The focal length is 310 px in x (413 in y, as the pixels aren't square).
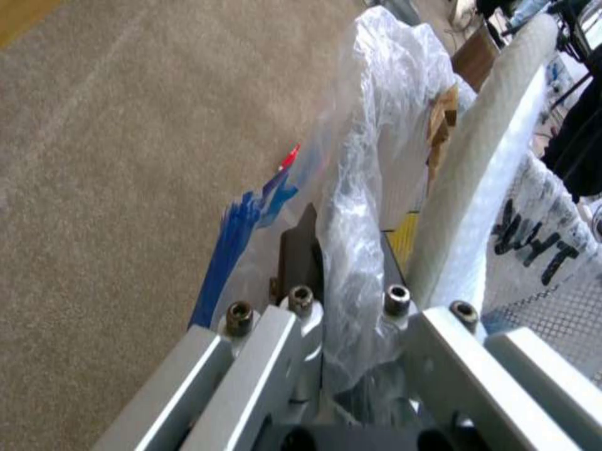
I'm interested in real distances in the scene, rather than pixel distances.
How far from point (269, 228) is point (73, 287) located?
0.37 metres

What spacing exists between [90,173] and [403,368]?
49.4 cm

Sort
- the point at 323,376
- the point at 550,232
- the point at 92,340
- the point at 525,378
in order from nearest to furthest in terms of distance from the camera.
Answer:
the point at 525,378 → the point at 323,376 → the point at 550,232 → the point at 92,340

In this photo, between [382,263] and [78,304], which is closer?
[382,263]

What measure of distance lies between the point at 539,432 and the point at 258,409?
0.183ft

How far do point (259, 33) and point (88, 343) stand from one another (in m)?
0.71

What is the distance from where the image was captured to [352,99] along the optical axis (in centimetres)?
12.3

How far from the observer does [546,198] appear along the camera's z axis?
18.2 centimetres

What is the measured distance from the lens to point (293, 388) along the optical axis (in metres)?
0.09

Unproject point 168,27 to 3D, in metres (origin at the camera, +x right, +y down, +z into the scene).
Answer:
(-0.274, -0.317, 0.639)

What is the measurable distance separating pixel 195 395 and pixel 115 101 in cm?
54.8

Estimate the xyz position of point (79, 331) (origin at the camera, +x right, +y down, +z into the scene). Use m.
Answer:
(-0.268, 0.095, 0.370)

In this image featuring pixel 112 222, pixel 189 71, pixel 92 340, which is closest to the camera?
pixel 92 340

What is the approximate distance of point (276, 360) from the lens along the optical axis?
0.08 metres

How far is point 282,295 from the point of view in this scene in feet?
0.34

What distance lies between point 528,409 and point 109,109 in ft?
1.93

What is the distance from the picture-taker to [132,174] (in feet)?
1.57

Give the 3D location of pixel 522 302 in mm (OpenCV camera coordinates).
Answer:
(157, 40, 212)

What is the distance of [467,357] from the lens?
0.235ft

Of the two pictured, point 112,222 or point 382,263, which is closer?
point 382,263

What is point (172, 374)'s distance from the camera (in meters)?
0.07

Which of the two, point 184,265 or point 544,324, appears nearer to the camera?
point 544,324

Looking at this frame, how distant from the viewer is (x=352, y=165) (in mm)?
114
